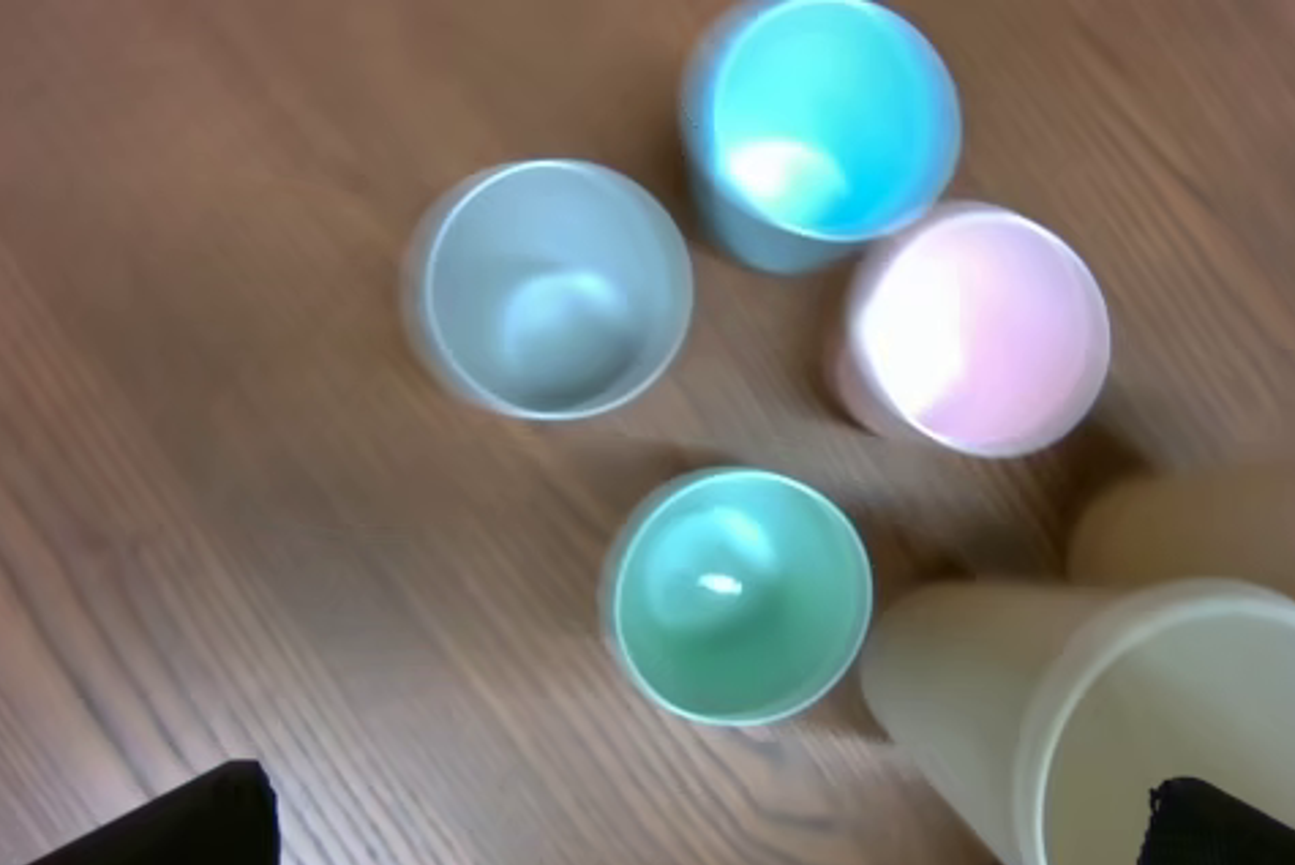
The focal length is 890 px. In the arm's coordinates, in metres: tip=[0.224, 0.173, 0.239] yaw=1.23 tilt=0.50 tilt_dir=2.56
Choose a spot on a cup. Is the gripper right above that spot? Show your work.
Cup: pixel (546, 263)
Going straight down, the gripper lands at: (637, 619)
Error right in the picture ≈ -0.032 m
Error up in the picture ≈ 0.122 m
Picture right, in the arm's axes = (cos(yaw), sin(yaw)) = (cos(1.23), sin(1.23)) = (0.334, 0.942)
Picture up, in the arm's axes = (-sin(yaw), cos(yaw)) = (-0.942, 0.334)
Move = error right · picture right + error up · picture up = -0.032 · (0.334, 0.942) + 0.122 · (-0.942, 0.334) = (-0.126, 0.011) m
Target = tip + move = (0.224, 0.173) + (-0.126, 0.011) = (0.098, 0.184) m
Length of the move = √((-0.126)² + 0.011²) = 0.126 m
Lined up (within 0.02 m)? 0.126 ≥ 0.02, so no
